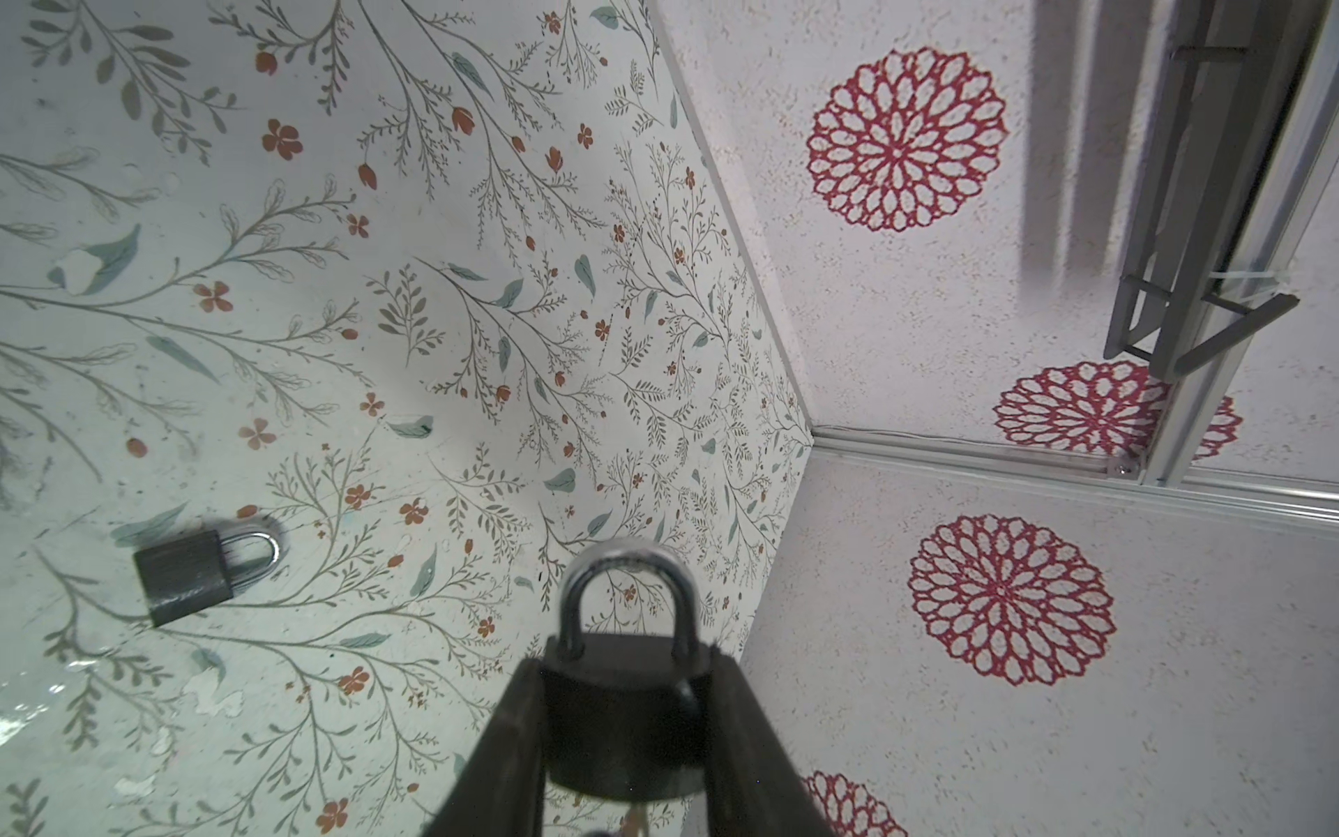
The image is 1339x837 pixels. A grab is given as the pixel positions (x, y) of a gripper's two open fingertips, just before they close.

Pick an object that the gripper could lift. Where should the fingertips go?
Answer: [[200, 505], [224, 619]]

